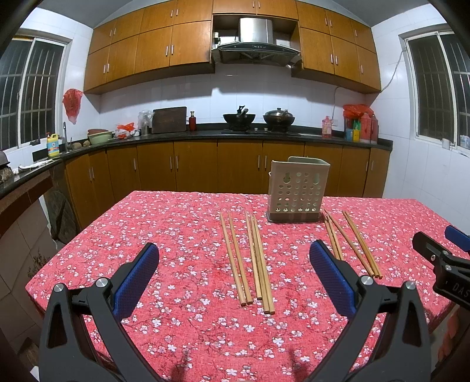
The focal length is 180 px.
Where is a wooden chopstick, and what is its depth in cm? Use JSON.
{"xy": [240, 293], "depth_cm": 22.1}
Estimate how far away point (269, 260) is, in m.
0.293
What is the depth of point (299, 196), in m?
0.391
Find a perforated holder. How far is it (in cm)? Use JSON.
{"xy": [297, 181], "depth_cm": 37.8}
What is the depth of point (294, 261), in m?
0.283
